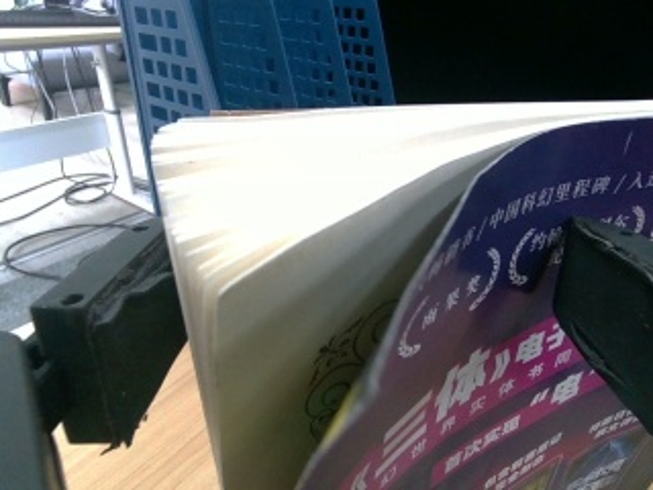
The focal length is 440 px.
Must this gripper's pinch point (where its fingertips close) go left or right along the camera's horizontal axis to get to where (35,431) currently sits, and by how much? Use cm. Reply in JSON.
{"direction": "left", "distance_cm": 4.3}

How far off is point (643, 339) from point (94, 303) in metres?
0.085

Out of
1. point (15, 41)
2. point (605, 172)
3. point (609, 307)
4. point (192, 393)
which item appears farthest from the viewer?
point (15, 41)

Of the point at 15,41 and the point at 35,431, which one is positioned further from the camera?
the point at 15,41

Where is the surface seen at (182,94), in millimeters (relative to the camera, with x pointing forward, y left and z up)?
(358, 114, 119)

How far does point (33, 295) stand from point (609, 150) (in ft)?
5.484

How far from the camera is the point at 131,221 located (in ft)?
6.143

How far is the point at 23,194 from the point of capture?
2020mm

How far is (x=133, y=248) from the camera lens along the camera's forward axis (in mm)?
83

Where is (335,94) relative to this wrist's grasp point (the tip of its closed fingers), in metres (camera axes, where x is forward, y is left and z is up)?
(0.415, -0.001, 0.172)

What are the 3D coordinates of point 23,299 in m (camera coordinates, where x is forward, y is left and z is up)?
(1.422, 0.942, -0.169)

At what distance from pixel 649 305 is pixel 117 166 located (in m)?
2.247

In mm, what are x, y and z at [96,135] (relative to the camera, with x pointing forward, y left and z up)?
(1886, 951, 455)

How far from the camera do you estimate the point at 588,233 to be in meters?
0.080

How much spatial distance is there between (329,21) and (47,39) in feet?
3.686

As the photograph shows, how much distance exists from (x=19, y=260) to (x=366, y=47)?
159.2 cm

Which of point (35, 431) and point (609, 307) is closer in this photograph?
point (35, 431)

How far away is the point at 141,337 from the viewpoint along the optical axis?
0.077 meters

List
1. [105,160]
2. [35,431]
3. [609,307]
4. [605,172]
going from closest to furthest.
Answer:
1. [35,431]
2. [609,307]
3. [605,172]
4. [105,160]

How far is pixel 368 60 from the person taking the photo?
1.677 feet

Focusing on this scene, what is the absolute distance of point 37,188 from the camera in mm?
2061

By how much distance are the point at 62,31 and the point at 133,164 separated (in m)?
0.914

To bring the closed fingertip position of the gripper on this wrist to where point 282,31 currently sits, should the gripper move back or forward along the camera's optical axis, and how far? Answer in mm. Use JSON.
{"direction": "forward", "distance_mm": 381}

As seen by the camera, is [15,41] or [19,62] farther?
[19,62]

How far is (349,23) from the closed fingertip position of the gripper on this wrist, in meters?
0.471

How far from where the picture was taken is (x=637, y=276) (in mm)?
68

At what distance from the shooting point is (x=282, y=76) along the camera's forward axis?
40.3 centimetres
